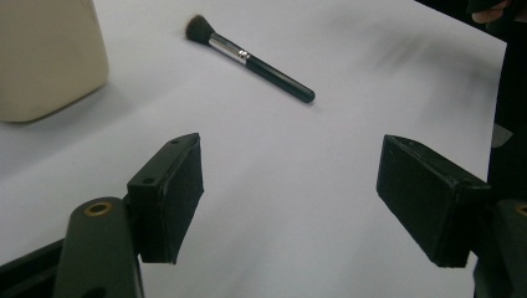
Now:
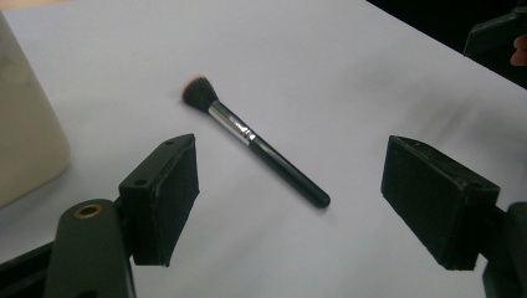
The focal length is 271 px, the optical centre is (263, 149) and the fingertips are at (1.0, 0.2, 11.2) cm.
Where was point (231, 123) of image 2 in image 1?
[229, 48]
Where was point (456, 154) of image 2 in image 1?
[412, 81]
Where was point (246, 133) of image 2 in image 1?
[242, 54]
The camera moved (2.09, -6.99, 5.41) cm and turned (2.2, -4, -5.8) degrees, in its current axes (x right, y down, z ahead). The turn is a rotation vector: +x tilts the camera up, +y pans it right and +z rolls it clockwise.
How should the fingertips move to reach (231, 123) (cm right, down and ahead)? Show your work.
In image 1: (229, 48)
Lens distortion: small
Without the rotation = (229, 48) rotated by (-2.2, 4, 5.8) degrees = (258, 58)
Parallax in y = 58 − 123 = -65 px
Pixels from centre = 58 − 149 = -91 px
Depth = (focal length × move down − pixels from centre × move ahead) ÷ parallax = (271 × (-6.99) − (-91) × 5.41) ÷ (-65) = (-1894.29 − (-492.31)) ÷ (-65) = -1401.98 ÷ (-65) = 21.6 cm
Right of the camera = (x − centre x) × depth ÷ focal length = (231 − 263) × 21.6 ÷ 271 = -2.6 cm
Down from the camera = (y − centre y) × depth ÷ focal length = (123 − 149) × 21.6 ÷ 271 = -2.1 cm
Offset = (right, down, depth) − fingertips = (-2.6, -2.1, 21.6) − (1.0, 0.2, 11.2) = (-3.6, -2.3, 10.4) cm
Between the fingers? no
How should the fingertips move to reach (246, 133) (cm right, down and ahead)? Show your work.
In image 1: (242, 54)
Lens distortion: small
Without the rotation = (242, 54) rotated by (-2.2, 4, 5.8) degrees = (270, 65)
Parallax in y = 65 − 133 = -68 px
Pixels from centre = 65 − 149 = -84 px
Depth = (focal length × move down − pixels from centre × move ahead) ÷ parallax = (271 × (-6.99) − (-84) × 5.41) ÷ (-68) = (-1894.29 − (-454.44)) ÷ (-68) = -1439.85 ÷ (-68) = 21.2 cm
Right of the camera = (x − centre x) × depth ÷ focal length = (246 − 263) × 21.2 ÷ 271 = -1.3 cm
Down from the camera = (y − centre y) × depth ÷ focal length = (133 − 149) × 21.2 ÷ 271 = -1.3 cm
Offset = (right, down, depth) − fingertips = (-1.3, -1.3, 21.2) − (1.0, 0.2, 11.2) = (-2.3, -1.5, 10.0) cm
Between the fingers? no
